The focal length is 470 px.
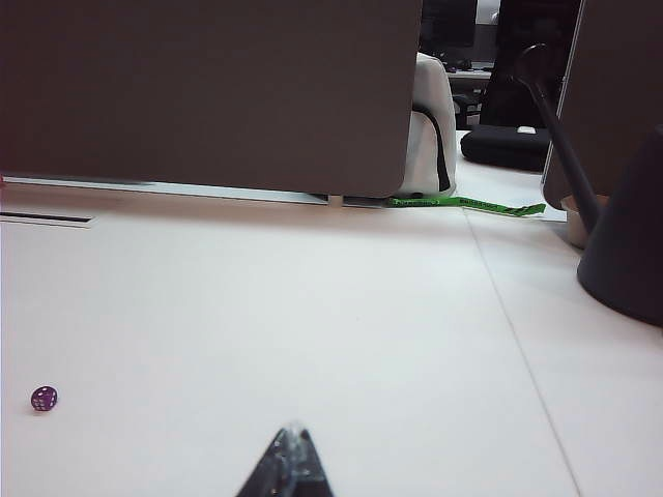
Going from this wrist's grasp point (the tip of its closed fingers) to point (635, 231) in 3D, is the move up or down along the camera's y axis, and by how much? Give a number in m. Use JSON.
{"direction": "up", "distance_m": 0.052}

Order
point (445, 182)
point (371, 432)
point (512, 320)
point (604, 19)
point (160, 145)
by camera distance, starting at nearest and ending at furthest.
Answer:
point (371, 432) → point (512, 320) → point (604, 19) → point (160, 145) → point (445, 182)

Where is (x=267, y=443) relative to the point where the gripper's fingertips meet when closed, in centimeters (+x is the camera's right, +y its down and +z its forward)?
(-3.6, 9.1, 21.2)

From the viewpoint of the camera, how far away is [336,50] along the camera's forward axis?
24.61 inches

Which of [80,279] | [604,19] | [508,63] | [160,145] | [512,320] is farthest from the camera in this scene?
[508,63]

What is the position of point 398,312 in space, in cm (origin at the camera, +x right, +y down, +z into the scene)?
(5.9, 6.4, 45.9)

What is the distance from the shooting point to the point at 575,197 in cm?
57.6

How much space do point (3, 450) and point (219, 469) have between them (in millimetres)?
138

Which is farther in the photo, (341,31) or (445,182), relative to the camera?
(445,182)

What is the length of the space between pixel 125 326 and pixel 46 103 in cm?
46.2

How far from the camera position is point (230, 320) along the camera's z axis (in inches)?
17.12

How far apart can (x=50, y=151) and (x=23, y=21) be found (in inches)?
7.26

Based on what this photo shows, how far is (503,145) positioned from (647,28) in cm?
40.1

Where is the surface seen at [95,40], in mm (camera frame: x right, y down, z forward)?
(-332, -284, 650)

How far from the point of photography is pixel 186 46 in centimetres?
64.1

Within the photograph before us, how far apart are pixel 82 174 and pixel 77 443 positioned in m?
0.550

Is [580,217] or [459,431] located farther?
[580,217]

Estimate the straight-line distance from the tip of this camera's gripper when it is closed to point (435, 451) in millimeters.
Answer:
243

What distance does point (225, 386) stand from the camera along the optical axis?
355 mm

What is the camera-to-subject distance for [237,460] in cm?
29.6

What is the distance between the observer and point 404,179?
701mm

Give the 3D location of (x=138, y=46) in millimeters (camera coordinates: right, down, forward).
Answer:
(-272, -275, 648)

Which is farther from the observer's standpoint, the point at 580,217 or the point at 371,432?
the point at 580,217

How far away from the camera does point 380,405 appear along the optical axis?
344 mm

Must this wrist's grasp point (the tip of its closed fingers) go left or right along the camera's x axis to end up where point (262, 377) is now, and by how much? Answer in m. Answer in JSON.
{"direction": "left", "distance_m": 0.049}

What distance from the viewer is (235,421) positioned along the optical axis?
0.324 m

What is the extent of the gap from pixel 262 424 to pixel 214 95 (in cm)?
49.4
